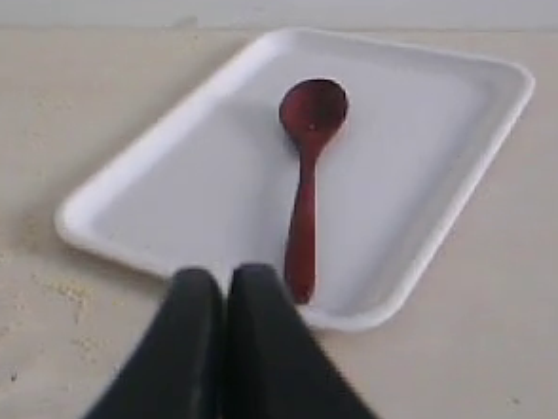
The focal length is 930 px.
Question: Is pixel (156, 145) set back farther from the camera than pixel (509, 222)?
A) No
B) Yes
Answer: B

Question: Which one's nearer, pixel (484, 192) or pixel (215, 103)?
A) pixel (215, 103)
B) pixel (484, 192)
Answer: B

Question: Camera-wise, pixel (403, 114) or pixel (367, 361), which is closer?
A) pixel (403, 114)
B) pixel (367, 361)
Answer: B

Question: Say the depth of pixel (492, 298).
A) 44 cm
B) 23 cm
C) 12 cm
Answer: A

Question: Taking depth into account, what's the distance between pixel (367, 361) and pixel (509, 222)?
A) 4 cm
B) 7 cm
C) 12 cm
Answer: C

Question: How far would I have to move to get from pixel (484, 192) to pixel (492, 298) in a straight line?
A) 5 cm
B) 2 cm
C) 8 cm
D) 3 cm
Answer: C

